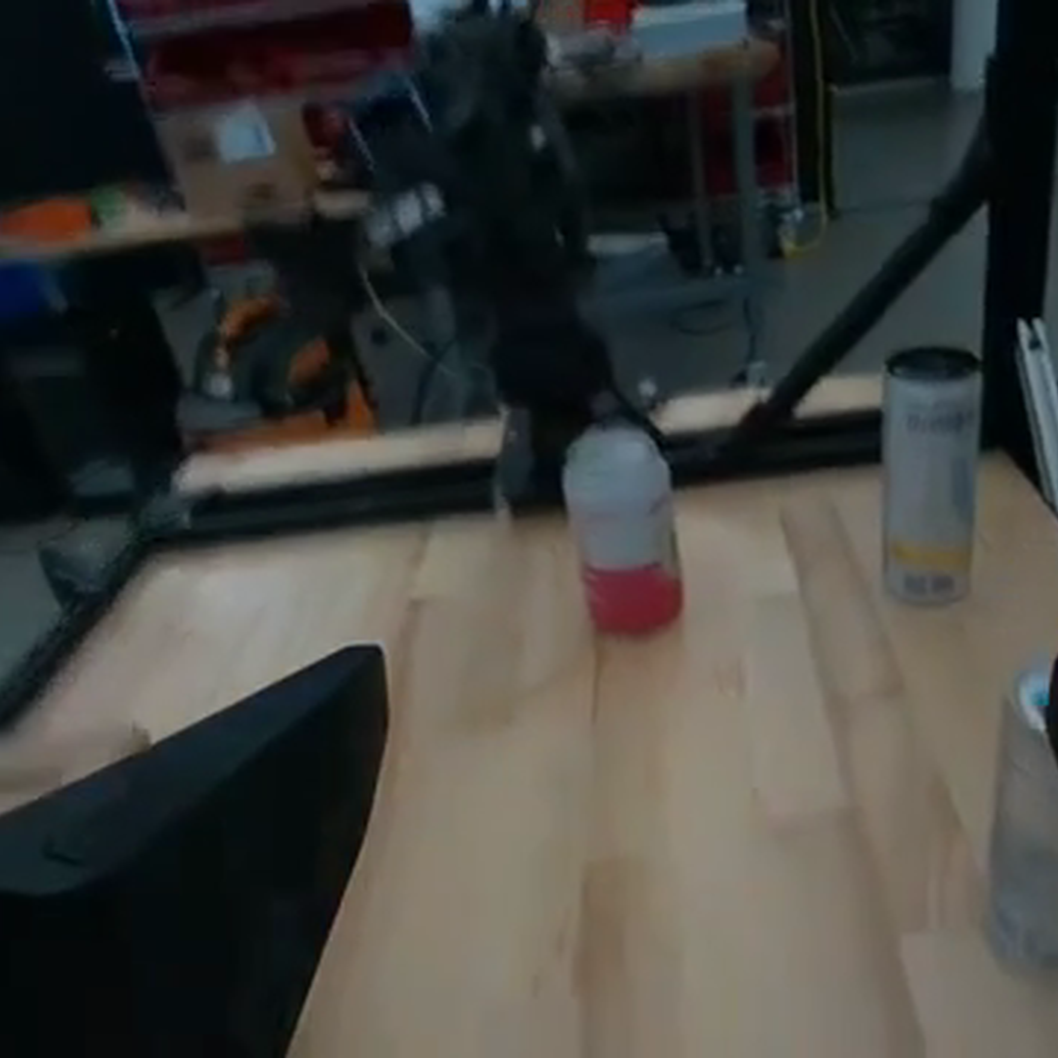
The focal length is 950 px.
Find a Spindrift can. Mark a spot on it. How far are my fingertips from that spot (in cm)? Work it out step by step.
Where the fingertips would meet: at (743, 704), depth ≈ 11.0 cm
Spindrift can: at (933, 377), depth ≈ 55.0 cm
Ahead = object depth - fingertip depth = 55.0 - 11.0 = 44.0 cm
Right of the fingertips ≈ 15.0 cm
Down from the fingertips ≈ -11.2 cm
Total distance = √(ahead² + right² + down²) = √(44.0² + 15.0² + (-11.2)²) = 47.8 cm
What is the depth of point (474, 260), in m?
0.517
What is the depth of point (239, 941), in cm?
7.4
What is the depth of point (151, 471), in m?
2.841
